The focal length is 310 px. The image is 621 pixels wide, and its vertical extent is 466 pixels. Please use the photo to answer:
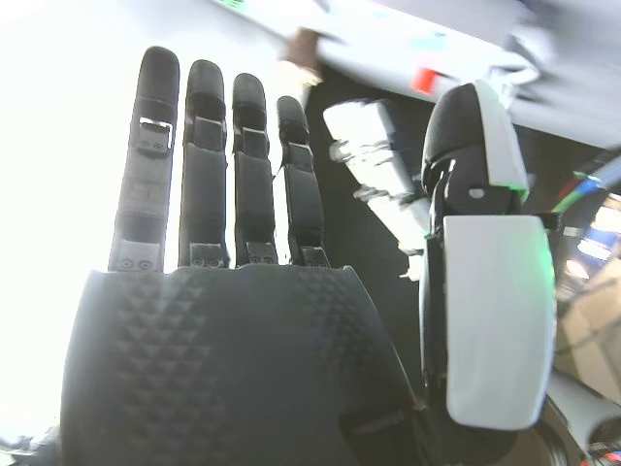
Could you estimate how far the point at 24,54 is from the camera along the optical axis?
12.46 inches

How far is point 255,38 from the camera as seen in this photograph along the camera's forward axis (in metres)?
0.498

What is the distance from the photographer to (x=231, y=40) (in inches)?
18.66

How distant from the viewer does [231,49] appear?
0.478 metres

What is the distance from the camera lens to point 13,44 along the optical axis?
1.007 feet

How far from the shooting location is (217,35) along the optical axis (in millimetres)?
457

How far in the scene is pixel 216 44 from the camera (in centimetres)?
46.0
